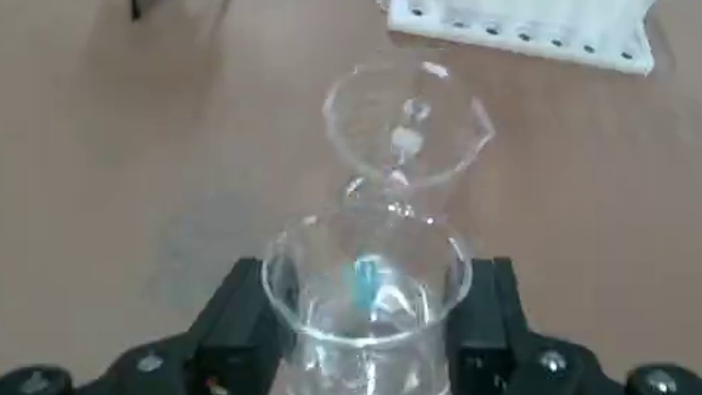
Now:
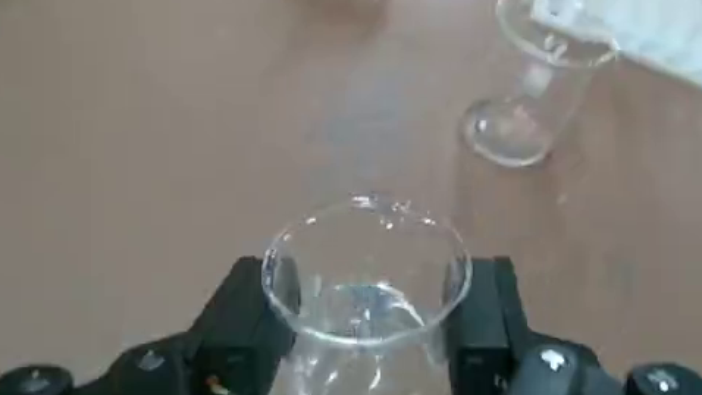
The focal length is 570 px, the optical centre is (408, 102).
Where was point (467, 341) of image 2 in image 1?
on the gripper
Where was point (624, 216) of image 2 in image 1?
[530, 280]
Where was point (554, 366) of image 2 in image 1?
on the gripper
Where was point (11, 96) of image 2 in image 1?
out of view
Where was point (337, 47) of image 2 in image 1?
[158, 147]
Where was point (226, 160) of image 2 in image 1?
hidden
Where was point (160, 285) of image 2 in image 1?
out of view
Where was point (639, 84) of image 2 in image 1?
[525, 83]
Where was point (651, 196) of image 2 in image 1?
[555, 240]
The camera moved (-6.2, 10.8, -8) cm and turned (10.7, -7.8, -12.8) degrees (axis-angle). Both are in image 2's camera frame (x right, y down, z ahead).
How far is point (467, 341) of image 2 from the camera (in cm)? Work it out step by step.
Same point in image 1: it moves with the camera, so can't triangulate
Estimated depth ≈ 11.2 cm
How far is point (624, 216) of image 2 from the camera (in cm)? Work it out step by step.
Same point in image 1: (530, 280)
Lens distortion: small
Without the rotation = (530, 280) rotated by (-10.7, 7.8, 12.8) degrees = (567, 450)
Disparity in y = 450 − 216 = 234 px
Pixels from centre = 450 − 102 = 348 px
Depth = (focal length × move down − pixels from centre × move ahead) / disparity = (570 × 10.8 − 348 × (-8)) / 234 = (6156 − (-2784)) / 234 = 8940 / 234 = 38.2 cm
